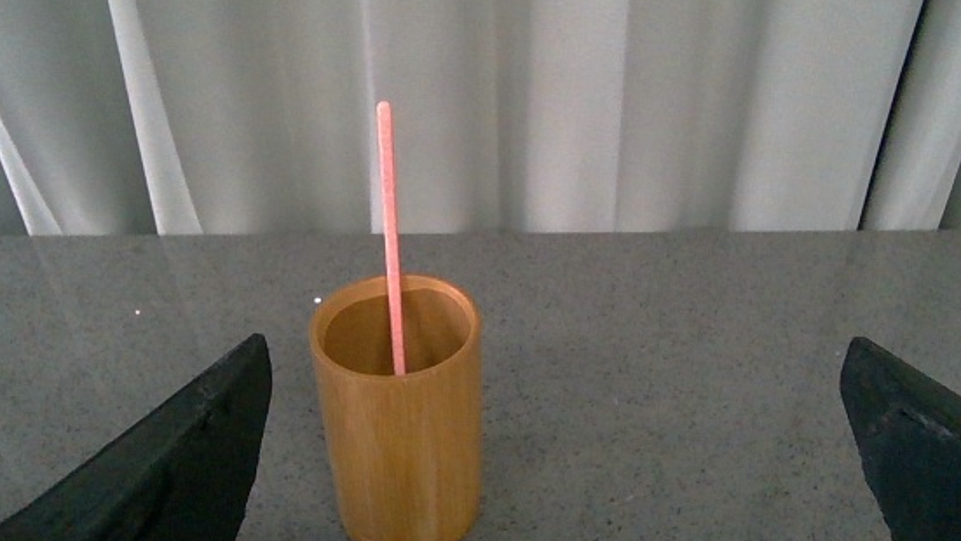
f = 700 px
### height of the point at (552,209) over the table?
2.1 centimeters

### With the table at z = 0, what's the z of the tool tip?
28.4 centimeters

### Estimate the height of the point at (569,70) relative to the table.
15.9 centimeters

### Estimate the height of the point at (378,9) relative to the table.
21.4 centimeters

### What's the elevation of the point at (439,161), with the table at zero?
7.3 centimeters

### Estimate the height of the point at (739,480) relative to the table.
0.0 centimeters

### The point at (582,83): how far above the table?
14.9 centimeters

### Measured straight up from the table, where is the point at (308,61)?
15.5 centimeters

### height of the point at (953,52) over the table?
17.3 centimeters

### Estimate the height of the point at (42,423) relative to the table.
0.0 centimeters

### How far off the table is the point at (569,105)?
12.8 centimeters

